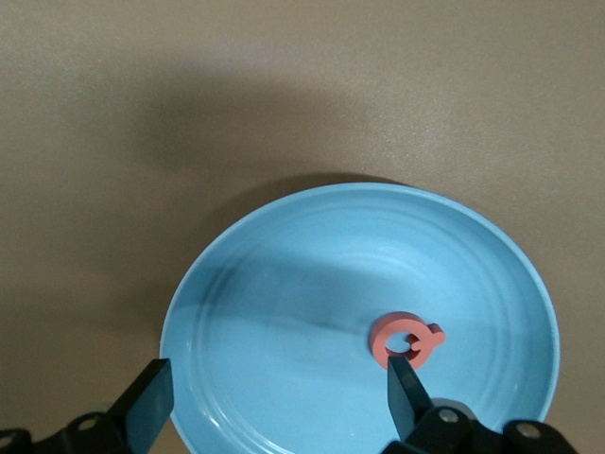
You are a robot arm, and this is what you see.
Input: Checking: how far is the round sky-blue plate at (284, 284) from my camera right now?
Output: approx. 19.0cm
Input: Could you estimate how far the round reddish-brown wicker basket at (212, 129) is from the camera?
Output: not in the image
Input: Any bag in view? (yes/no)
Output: no
